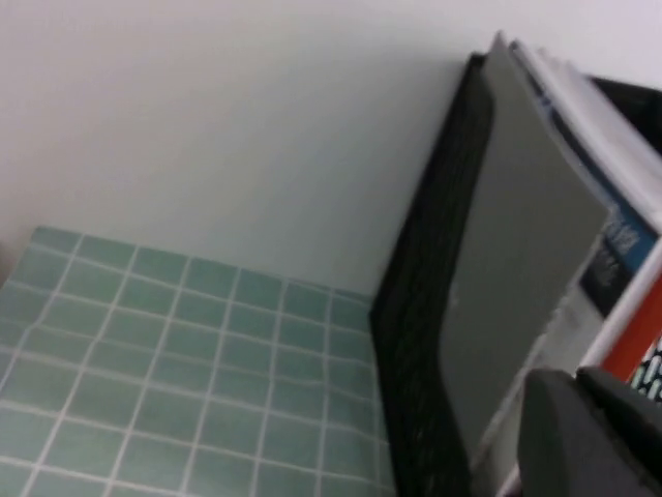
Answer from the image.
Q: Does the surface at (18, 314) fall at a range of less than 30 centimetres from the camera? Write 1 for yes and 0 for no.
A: 0
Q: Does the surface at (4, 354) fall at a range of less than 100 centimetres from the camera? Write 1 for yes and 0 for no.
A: 1
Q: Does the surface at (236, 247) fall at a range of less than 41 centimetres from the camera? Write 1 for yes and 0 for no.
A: 0
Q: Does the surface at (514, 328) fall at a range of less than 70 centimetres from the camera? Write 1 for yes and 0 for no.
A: 1
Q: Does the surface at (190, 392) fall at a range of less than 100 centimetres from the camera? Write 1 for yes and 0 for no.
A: 1
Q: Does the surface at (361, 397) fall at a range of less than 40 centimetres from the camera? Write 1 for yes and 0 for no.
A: 0
